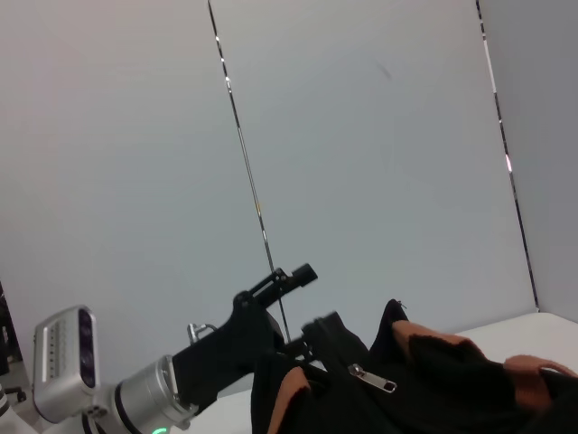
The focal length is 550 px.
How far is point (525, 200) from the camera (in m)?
0.86
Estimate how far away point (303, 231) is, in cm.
83.9
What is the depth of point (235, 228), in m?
0.83
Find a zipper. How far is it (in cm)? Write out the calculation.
Position in the image: (372, 378)
Edges: (348, 367), (395, 390)
Apparent span = √((395 - 348)² + (390 - 367)²) = 52 px
Real span ≈ 3.3 cm
Distance = focal length × real span / apparent span = 550 × 3.3 / 52 = 34.9 cm
